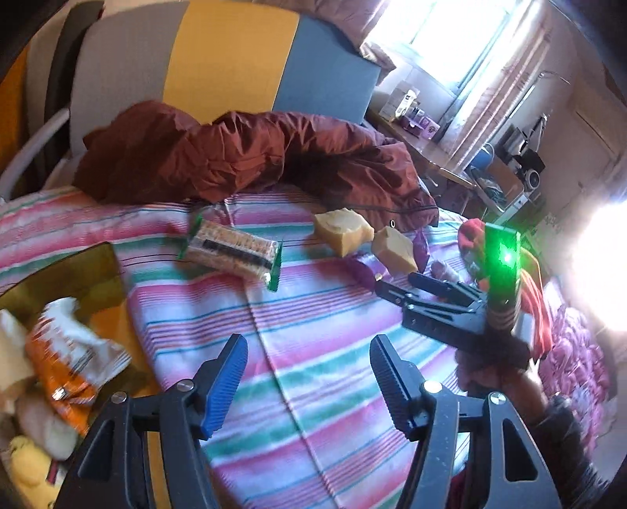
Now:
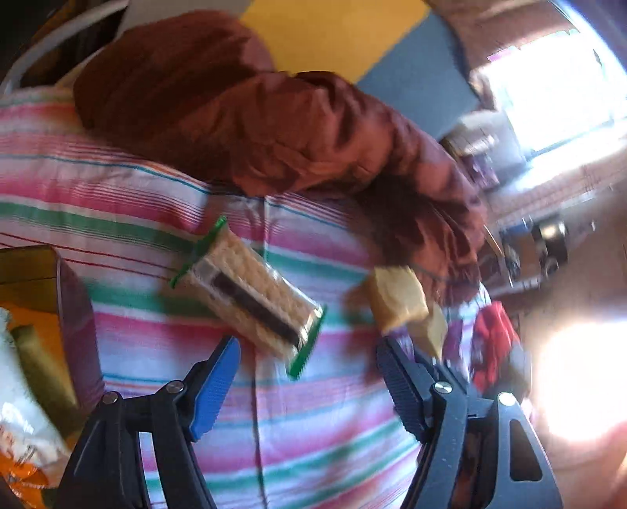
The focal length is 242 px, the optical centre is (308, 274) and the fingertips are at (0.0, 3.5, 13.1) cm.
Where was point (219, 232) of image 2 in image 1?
[200, 224]
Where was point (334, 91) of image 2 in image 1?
[232, 120]
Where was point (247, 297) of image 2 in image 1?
[226, 247]
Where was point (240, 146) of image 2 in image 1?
[194, 172]
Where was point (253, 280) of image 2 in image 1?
[227, 239]
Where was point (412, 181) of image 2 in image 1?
[318, 149]
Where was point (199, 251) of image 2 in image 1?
[190, 236]
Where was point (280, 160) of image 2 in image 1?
[218, 170]
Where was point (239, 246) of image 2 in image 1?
[214, 225]
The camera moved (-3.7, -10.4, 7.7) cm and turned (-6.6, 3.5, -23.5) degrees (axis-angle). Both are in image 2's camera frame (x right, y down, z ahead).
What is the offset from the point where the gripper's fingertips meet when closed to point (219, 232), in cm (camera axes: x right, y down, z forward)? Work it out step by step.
Same point in image 1: (200, 224)
Lens distortion: too large to triangulate
Estimated depth ≈ 16.1 cm
Right of the camera ≈ -6.2 cm
Down from the camera ≈ -3.0 cm
Offset = (right, down, depth) - fingertips = (-6.2, -3.0, 16.1) - (0.0, 3.5, 13.1) = (-6.2, -6.5, 3.0) cm
Would closing now pinch that exact spot? no
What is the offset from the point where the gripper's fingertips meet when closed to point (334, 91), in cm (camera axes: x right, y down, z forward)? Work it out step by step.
Same point in image 1: (232, 120)
Lens distortion: too large to triangulate
Estimated depth ≈ 12.9 cm
Right of the camera ≈ 1.8 cm
Down from the camera ≈ -12.4 cm
Offset = (right, down, depth) - fingertips = (1.8, -12.4, 12.9) - (0.0, 3.5, 13.1) = (1.8, -15.9, -0.2) cm
Would closing now pinch that exact spot? no
